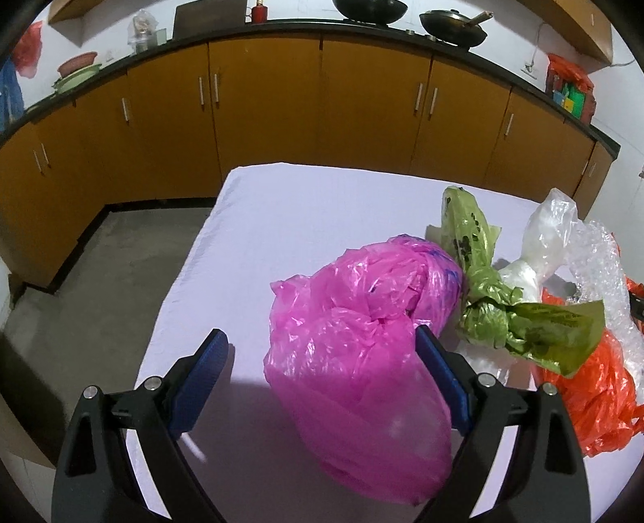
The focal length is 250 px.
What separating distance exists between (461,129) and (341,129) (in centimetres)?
47.7

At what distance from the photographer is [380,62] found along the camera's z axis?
2.019 ft

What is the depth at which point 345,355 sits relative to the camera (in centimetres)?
9.0

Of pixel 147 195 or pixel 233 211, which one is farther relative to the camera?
pixel 147 195

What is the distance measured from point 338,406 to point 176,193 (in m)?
1.170

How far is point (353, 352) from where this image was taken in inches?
3.58

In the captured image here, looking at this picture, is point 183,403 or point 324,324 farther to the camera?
point 324,324

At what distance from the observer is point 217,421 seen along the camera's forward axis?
0.099 metres

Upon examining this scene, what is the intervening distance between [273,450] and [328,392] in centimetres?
5.0

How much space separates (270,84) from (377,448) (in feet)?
3.012

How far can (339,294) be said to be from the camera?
0.343 ft

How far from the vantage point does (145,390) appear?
6.0 cm

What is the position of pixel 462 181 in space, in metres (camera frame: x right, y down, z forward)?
(0.618, -0.350, 0.939)

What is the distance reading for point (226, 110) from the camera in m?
0.731

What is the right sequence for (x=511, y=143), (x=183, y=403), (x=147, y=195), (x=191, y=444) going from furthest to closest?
(x=147, y=195) > (x=511, y=143) > (x=191, y=444) > (x=183, y=403)

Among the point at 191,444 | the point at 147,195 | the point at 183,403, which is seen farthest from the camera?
the point at 147,195

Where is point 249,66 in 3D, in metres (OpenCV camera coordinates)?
(-0.238, -0.648, 0.619)

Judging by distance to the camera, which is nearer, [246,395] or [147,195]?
[246,395]

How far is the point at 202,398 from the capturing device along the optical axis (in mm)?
80

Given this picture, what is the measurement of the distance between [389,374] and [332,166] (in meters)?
0.926

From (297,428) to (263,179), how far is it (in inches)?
8.98

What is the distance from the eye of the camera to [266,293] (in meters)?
0.157

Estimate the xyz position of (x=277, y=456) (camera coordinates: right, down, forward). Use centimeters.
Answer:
(-2.1, 9.3, 9.1)
